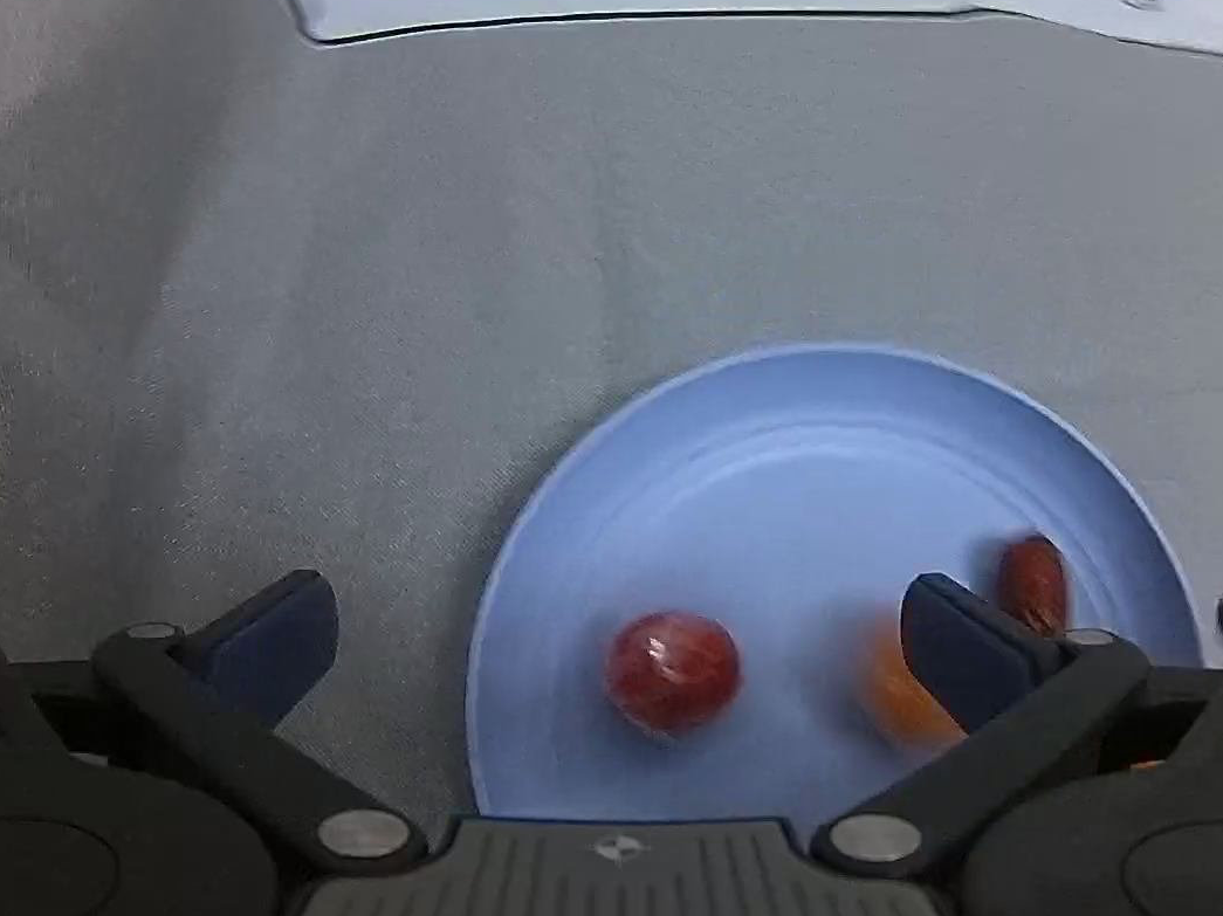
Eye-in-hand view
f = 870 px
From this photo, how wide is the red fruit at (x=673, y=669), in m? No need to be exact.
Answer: approx. 0.03 metres
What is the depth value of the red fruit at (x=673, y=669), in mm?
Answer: approx. 193 millimetres
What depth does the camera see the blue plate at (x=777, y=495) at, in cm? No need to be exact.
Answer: approx. 24 centimetres
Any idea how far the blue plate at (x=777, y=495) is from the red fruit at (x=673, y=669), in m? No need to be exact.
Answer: approx. 0.06 metres
